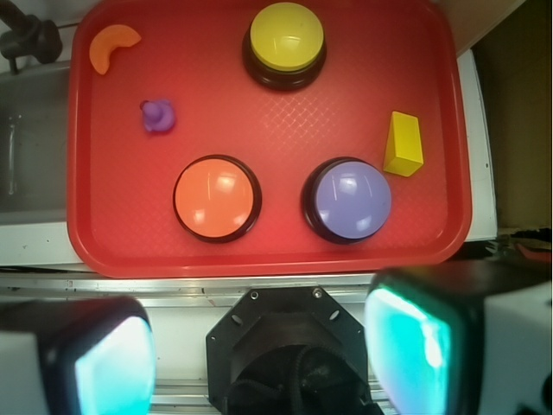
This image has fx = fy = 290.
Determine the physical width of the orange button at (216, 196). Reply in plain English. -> Edge to edge, the orange button at (216, 196) spans 7.8 cm.
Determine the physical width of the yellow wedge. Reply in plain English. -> Edge to edge, the yellow wedge spans 3.3 cm.
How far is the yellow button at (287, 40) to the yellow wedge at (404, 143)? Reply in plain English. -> Going straight from the yellow button at (287, 40) to the yellow wedge covers 15.1 cm.
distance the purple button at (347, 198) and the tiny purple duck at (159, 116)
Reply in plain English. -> The segment joining the purple button at (347, 198) and the tiny purple duck has a length of 19.4 cm.
